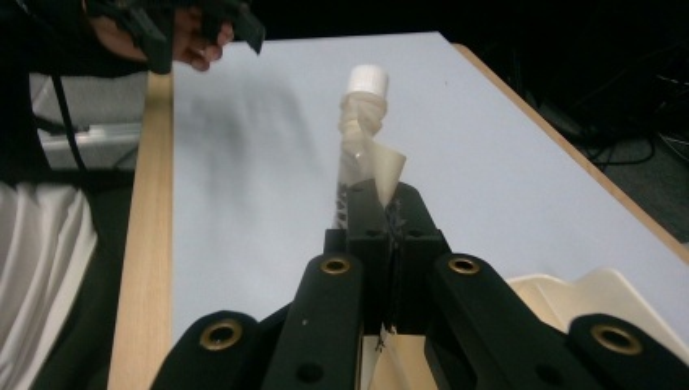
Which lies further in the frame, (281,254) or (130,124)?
(130,124)

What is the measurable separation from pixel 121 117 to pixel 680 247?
5.536 feet

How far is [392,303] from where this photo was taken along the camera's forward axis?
0.085 metres

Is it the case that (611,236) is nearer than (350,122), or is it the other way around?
(350,122)

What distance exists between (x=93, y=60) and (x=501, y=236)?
48.8 centimetres

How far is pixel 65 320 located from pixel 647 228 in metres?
0.604

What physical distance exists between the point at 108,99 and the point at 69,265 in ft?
4.765

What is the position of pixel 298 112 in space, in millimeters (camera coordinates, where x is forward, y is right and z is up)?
(494, -64, 114)

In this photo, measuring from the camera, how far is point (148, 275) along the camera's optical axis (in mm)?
318

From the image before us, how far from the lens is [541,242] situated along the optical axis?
0.371 metres

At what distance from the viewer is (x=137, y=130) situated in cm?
137.3

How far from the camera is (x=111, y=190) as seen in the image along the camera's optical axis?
0.459 metres

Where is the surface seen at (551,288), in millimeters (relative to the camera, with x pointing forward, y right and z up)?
(276, 163, -74)

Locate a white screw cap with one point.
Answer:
(368,80)

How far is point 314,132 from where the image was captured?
46.7 centimetres

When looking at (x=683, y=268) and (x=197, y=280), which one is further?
(x=683, y=268)

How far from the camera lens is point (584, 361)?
5.3cm

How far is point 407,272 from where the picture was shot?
81 millimetres
